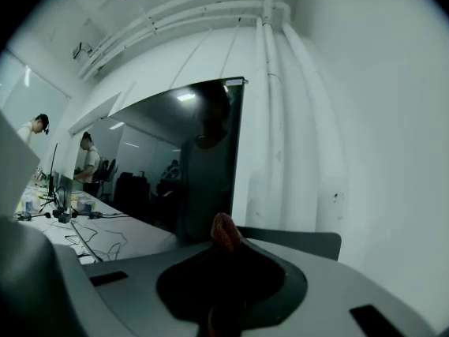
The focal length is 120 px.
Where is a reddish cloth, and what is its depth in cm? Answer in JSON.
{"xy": [222, 233], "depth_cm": 8.9}
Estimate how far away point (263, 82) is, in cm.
34.3
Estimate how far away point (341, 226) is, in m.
0.23
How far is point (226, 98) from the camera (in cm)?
12.7
